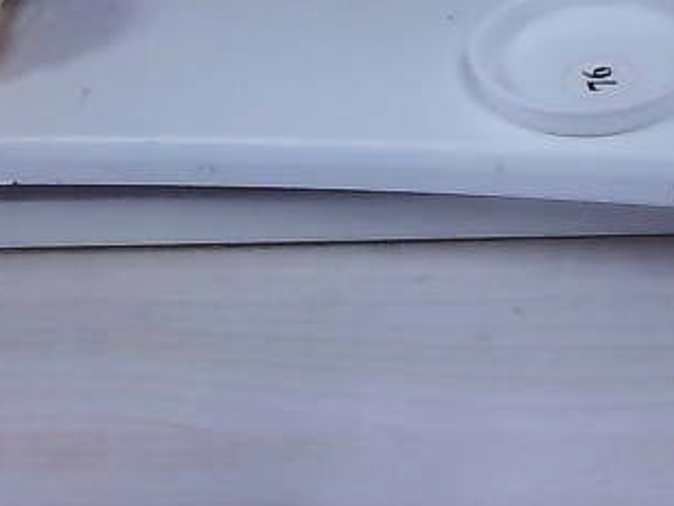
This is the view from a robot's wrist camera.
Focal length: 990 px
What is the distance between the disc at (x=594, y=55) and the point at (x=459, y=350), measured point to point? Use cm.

9.2 cm

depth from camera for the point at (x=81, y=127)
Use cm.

29.5 cm

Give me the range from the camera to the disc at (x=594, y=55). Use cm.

27.3 cm

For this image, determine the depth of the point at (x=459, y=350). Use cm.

27.6 cm

